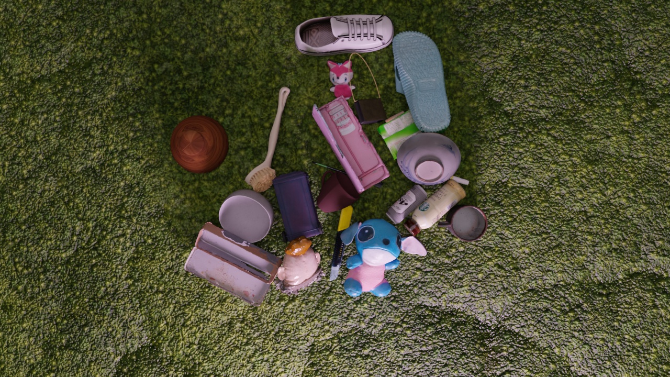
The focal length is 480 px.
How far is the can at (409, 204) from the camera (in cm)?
118.0
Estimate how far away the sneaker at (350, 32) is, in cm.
115.2
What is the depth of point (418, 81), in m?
1.125
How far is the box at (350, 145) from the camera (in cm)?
113.5
